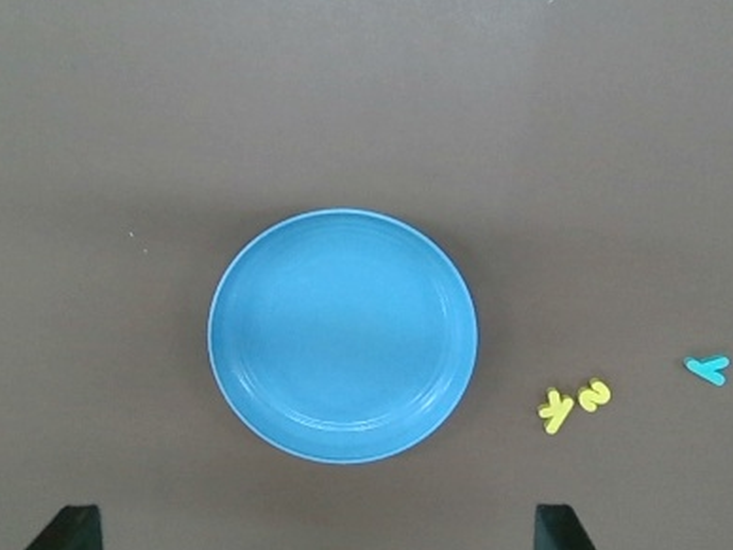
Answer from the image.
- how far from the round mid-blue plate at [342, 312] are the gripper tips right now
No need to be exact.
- roughly 39 cm
